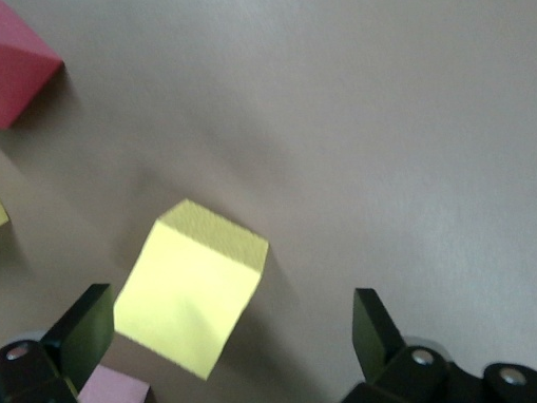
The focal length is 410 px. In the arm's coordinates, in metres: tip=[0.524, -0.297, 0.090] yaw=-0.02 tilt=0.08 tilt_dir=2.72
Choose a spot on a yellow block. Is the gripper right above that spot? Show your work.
Yellow block: pixel (191, 301)
Where the gripper would land: (245, 274)
Offset right in the picture ≈ -0.027 m
Offset up in the picture ≈ -0.014 m
Picture right, in the arm's axes = (cos(yaw), sin(yaw)) = (cos(-0.02), sin(-0.02)) = (1.000, -0.020)
Picture up, in the arm's axes = (-sin(yaw), cos(yaw)) = (0.020, 1.000)
Move = offset right * picture right + offset up * picture up = -0.027 * (1.000, -0.020) + (-0.014) * (0.020, 1.000) = (-0.027, -0.013) m
Goal = tip + move = (0.524, -0.297) + (-0.027, -0.013) = (0.497, -0.310) m
Length of the move = sqrt((-0.027)^2 + (-0.013)^2) = 0.030 m
Lined up (within 0.02 m)? 0.030 >= 0.02, so no
